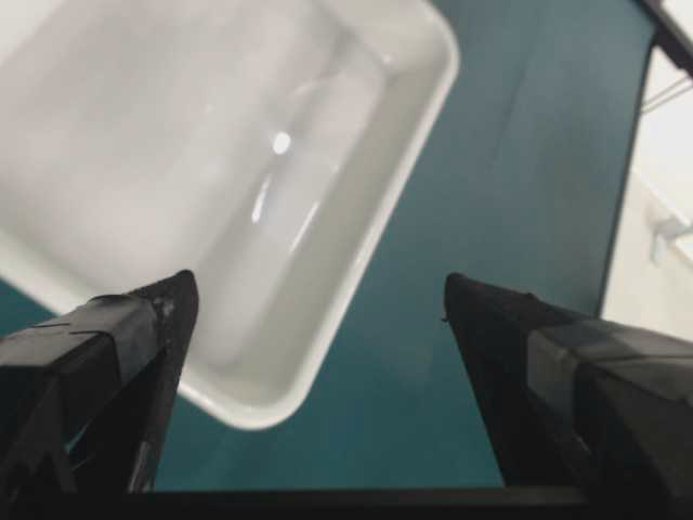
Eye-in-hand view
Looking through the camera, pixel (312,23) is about 16.8 in away.
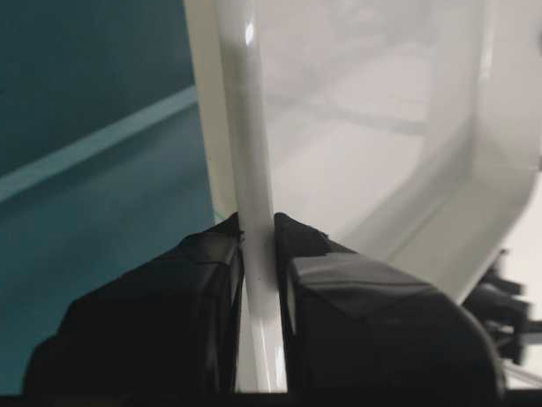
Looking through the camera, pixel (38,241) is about 12.5 in away.
